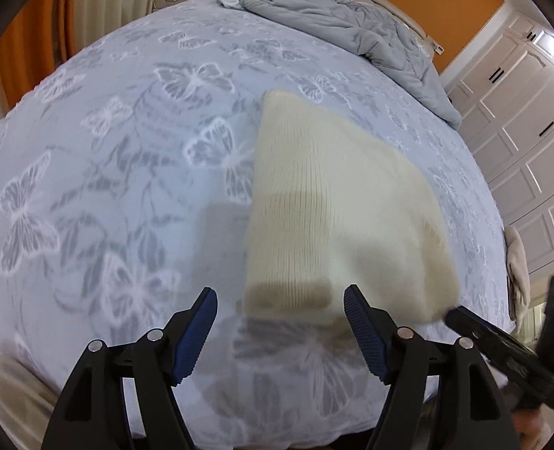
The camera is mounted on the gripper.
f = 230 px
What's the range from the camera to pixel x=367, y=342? 7.9 cm
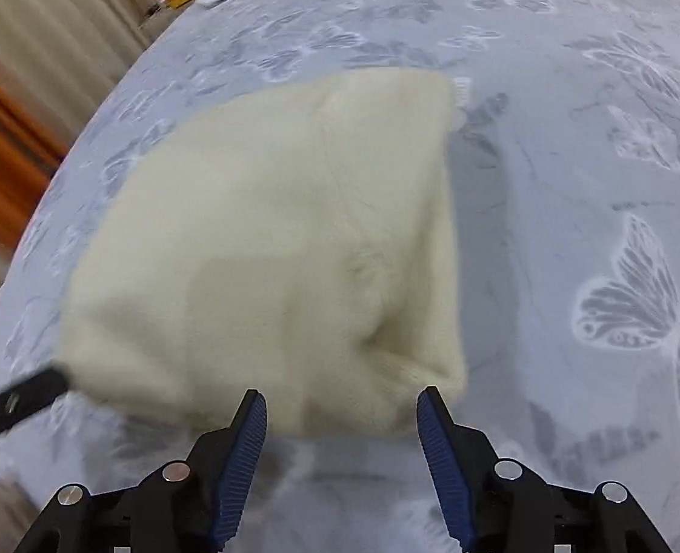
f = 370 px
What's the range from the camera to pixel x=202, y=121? 25.6 cm
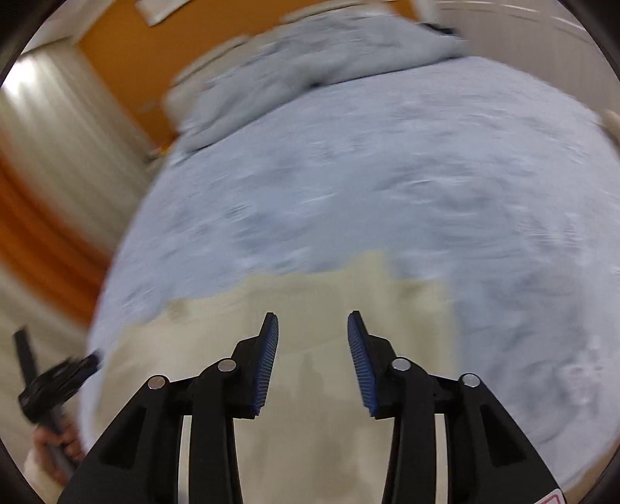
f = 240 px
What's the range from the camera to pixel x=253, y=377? 7.6 cm
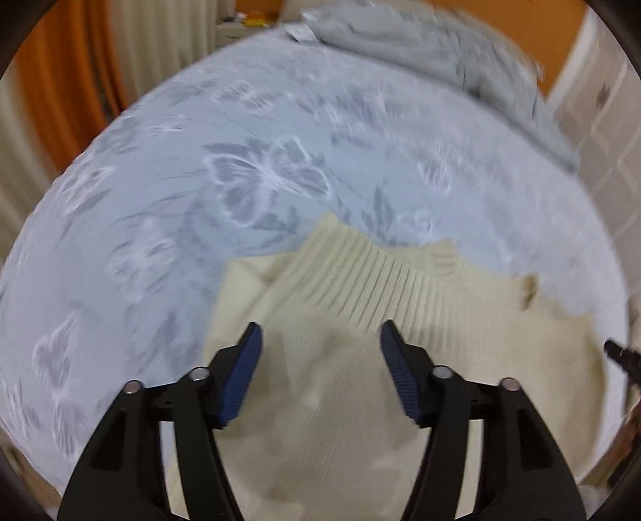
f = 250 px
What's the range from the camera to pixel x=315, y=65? 46.8 cm
